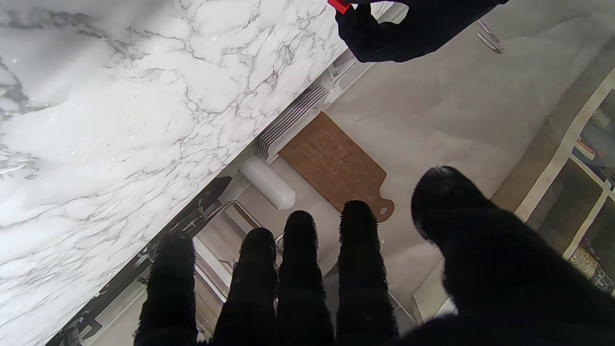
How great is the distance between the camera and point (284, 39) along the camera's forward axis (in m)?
0.341

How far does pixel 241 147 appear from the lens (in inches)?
23.19

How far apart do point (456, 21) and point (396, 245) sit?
0.553 m

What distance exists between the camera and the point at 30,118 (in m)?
0.148

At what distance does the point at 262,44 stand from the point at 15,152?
0.241 m

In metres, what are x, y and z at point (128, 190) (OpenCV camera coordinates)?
(-0.203, 0.017, 0.308)

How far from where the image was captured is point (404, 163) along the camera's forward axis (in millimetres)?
688

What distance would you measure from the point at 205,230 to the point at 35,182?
1.582ft

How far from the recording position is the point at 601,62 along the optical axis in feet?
2.434

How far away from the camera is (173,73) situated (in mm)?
220

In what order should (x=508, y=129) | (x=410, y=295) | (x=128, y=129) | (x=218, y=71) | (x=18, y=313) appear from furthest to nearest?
(x=508, y=129)
(x=410, y=295)
(x=18, y=313)
(x=218, y=71)
(x=128, y=129)

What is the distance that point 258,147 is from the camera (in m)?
0.671

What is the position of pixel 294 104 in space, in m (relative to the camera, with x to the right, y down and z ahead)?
(-0.016, -0.184, 0.673)

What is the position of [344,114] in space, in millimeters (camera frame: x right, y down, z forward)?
(118, -165, 702)

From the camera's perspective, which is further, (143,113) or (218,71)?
(218,71)

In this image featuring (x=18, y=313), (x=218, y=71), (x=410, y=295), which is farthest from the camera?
(x=410, y=295)

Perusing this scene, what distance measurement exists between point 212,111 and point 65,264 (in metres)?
0.259

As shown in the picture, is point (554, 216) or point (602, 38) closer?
point (554, 216)

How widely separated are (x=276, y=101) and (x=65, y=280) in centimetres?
44.3

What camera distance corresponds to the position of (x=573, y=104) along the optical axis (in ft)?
2.378

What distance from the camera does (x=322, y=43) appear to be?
0.486 m

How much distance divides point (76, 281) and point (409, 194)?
0.694 m
